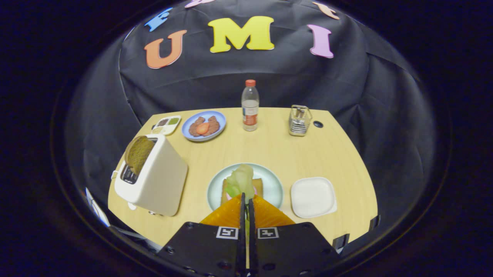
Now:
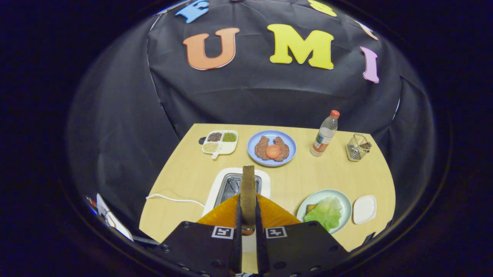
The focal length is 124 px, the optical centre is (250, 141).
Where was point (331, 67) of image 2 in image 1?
[271, 47]
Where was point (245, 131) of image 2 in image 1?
[188, 115]
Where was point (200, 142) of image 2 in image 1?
[152, 128]
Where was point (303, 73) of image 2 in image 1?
[243, 57]
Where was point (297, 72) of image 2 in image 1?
[237, 57]
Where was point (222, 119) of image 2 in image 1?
[176, 107]
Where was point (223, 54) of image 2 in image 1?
[172, 53]
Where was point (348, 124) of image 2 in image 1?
[304, 103]
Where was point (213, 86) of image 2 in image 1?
[166, 80]
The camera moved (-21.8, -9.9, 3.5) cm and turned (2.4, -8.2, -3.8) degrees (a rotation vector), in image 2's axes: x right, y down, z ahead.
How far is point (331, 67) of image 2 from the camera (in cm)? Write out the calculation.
Match in image 1: (271, 47)
Lens distortion: too large to triangulate
Depth: about 44.3 cm
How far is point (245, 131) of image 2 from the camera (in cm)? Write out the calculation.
Match in image 1: (188, 115)
Lens distortion: too large to triangulate
Depth: about 62.8 cm
